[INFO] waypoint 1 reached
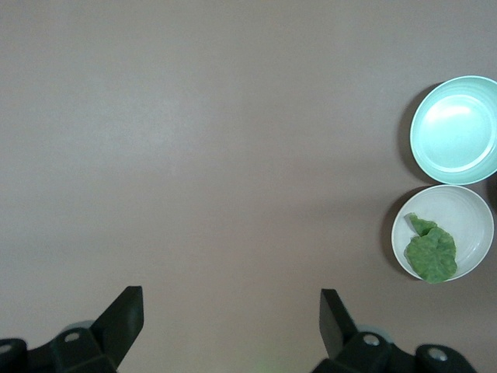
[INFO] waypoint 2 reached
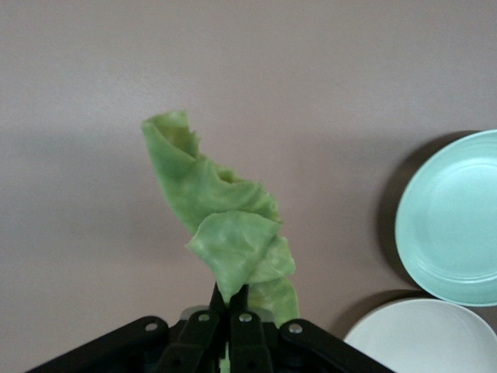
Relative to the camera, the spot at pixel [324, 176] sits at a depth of 0.342 m.
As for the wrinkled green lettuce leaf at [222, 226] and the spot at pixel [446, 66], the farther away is the spot at pixel [446, 66].
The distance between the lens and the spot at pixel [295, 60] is 0.316 m.
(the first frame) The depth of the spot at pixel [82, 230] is 0.615 m.
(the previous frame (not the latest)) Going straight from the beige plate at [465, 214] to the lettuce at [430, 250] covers 0.103 m.
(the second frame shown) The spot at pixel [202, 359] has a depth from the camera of 0.092 m.
